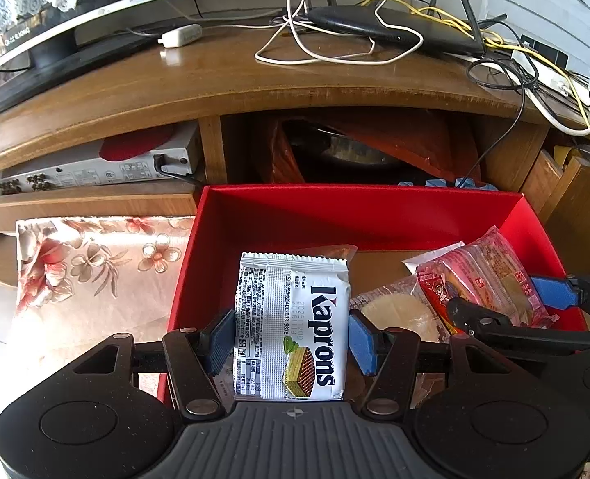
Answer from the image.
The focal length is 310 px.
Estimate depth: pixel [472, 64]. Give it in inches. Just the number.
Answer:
10.2
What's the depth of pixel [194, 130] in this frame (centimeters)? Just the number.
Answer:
28.3
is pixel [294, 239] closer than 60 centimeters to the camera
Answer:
Yes
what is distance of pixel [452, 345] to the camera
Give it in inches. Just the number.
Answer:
3.4
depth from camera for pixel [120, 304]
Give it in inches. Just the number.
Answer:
9.1
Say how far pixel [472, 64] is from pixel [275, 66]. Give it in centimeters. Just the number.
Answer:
21.9
